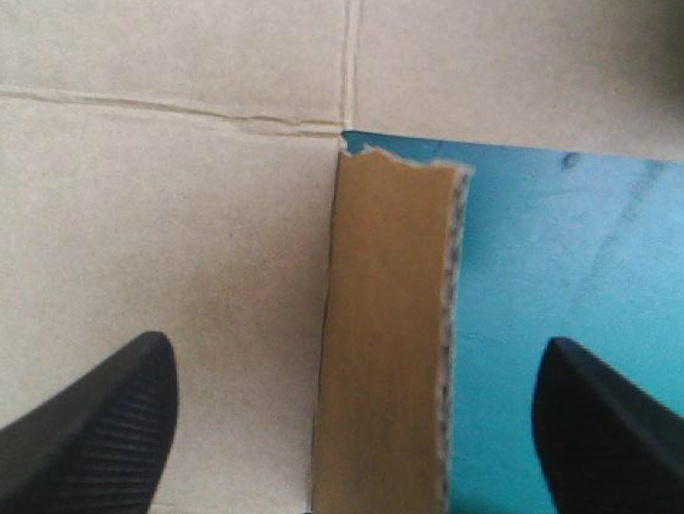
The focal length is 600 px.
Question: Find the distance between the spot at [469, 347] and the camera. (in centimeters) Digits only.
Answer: 16.7

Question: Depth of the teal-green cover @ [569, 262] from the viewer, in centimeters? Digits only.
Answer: 15.7

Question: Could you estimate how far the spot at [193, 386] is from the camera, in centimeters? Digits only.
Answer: 17.2

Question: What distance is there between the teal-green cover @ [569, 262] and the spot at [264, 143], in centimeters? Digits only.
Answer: 8.5

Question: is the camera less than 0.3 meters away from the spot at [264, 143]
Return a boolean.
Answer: true

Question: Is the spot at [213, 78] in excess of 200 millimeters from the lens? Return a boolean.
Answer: false

